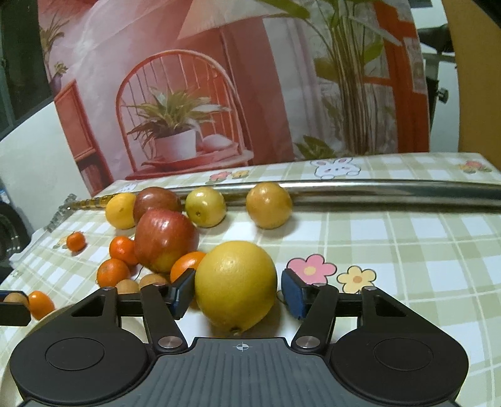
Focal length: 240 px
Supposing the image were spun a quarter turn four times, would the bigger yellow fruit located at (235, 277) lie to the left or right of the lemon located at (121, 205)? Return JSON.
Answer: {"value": "right"}
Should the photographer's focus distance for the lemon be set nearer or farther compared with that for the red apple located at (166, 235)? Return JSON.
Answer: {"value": "farther"}
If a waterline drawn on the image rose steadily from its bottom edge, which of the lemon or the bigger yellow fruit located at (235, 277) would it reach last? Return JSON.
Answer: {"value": "the lemon"}
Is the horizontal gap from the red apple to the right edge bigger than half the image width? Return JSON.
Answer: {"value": "yes"}
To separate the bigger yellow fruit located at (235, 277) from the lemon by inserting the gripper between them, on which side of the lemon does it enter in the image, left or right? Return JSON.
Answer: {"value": "right"}
